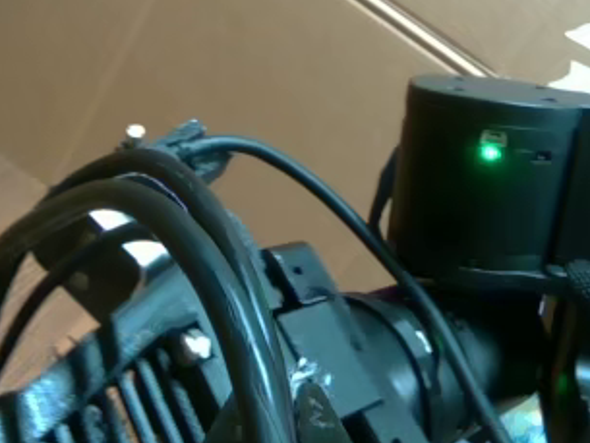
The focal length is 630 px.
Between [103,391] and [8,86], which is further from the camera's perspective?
[8,86]

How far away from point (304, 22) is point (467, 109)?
1.849 ft

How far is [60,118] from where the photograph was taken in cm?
80.6

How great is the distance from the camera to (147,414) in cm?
12.9

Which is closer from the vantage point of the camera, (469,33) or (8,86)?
(469,33)

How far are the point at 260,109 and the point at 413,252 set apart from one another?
1.889 feet

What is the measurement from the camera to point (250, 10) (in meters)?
0.715

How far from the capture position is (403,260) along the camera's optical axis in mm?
207

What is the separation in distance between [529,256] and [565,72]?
1.863 ft

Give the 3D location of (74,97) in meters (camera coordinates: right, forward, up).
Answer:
(-0.281, 0.792, 0.158)

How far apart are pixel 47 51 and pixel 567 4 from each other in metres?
0.614

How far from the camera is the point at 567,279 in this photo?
19.5cm

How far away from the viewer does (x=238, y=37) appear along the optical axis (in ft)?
2.389

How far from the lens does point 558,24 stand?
668mm

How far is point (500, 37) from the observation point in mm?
683

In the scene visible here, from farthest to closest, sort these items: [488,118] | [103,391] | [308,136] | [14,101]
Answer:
[14,101]
[308,136]
[488,118]
[103,391]

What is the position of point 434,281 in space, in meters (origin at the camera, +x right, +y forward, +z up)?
(0.045, 0.204, -0.019)

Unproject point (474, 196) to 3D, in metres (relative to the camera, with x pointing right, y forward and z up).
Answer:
(0.054, 0.189, 0.008)

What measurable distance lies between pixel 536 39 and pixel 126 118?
49.5 centimetres

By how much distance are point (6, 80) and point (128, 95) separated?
168 millimetres

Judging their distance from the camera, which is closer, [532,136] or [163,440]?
[163,440]

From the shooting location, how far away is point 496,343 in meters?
0.207

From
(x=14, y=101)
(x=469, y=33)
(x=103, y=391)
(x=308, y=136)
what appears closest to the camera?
(x=103, y=391)
